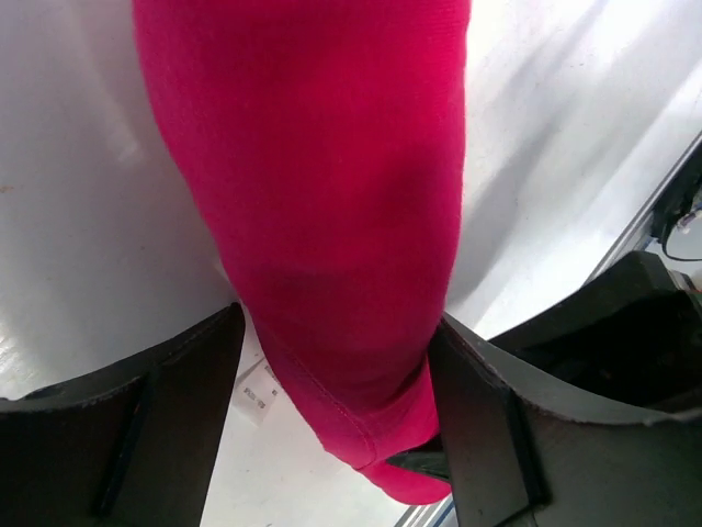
| fingertips → the red cloth @ (x=310, y=115) | 77 mm |
